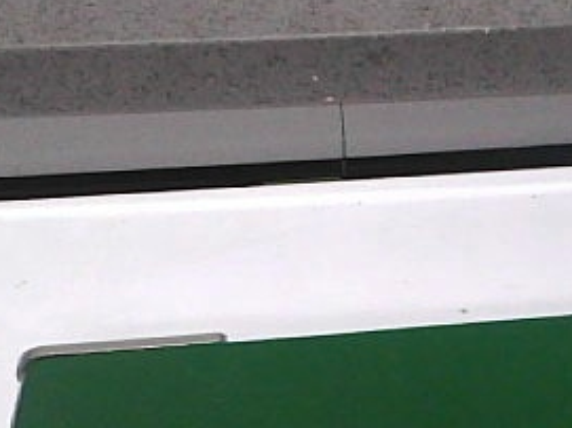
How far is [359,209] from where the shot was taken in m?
0.56

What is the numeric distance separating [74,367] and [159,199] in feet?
0.62

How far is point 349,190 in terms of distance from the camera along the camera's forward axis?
0.58m

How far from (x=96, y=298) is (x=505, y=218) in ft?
0.71

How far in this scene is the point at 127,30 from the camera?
53.2 cm

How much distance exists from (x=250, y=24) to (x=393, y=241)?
0.13 m

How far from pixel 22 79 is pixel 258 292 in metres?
0.16

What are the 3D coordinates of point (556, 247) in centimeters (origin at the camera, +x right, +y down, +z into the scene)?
(14.0, 1.7, 52.7)

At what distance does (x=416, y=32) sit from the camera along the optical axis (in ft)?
1.70

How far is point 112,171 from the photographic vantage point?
1.937ft

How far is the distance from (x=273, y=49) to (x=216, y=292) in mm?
124

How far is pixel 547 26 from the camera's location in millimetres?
513

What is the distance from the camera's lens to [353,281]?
0.52 metres

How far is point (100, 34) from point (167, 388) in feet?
0.69

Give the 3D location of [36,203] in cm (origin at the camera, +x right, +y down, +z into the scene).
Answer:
(-13.4, -0.5, 58.9)

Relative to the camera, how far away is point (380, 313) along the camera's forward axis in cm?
50.5

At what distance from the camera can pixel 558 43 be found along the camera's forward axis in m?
0.52

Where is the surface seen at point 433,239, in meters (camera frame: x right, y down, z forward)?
(0.078, 0.013, 0.541)
